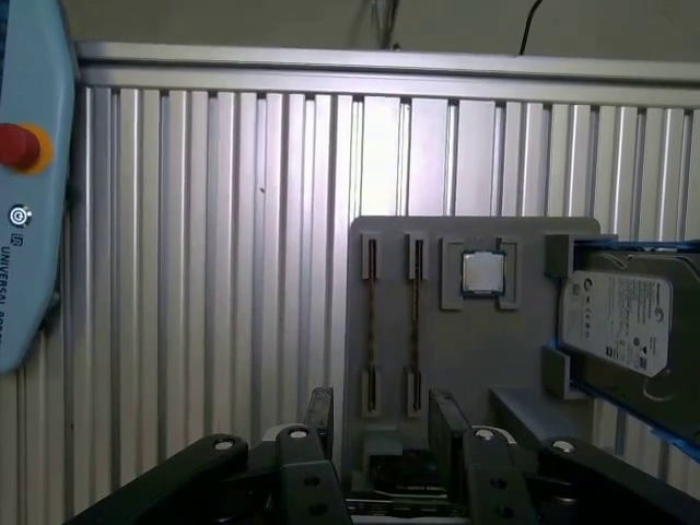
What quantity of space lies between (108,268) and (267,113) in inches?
7.24

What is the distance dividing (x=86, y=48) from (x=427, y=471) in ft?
1.388

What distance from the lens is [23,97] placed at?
1.017 ft

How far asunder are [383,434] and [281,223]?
193mm

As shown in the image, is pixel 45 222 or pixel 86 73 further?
pixel 86 73

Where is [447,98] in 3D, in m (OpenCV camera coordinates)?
(0.080, -0.139, 0.356)

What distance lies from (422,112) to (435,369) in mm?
212

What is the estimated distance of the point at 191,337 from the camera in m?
0.361

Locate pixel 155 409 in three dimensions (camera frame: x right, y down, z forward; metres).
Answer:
(-0.164, 0.120, 0.362)

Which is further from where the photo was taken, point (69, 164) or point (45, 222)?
point (69, 164)

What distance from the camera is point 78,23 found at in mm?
358

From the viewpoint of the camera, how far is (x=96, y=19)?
359 mm

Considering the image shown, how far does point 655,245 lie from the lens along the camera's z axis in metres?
0.250

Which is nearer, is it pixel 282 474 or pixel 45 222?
pixel 282 474

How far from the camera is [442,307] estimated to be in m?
0.350

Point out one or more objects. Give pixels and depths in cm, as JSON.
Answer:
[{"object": "hard drive", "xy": [618, 322], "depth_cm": 27.8}, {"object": "ram", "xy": [371, 329], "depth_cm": 35.4}, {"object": "grey tray", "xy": [459, 362], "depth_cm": 35.8}, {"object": "similar stick", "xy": [416, 329], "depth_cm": 35.3}, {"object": "slatted table", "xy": [220, 275], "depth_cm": 35.9}, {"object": "processor", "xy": [481, 275], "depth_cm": 34.4}]

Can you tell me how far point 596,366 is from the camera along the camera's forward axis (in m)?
0.302

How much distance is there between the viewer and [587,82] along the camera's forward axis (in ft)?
1.170
